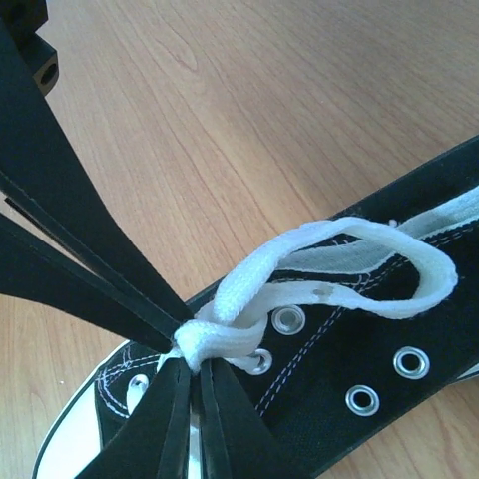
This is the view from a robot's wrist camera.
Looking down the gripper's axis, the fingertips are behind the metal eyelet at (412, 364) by 1.1 cm.
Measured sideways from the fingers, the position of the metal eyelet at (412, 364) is 6.0 cm to the right.
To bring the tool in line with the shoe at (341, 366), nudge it right.
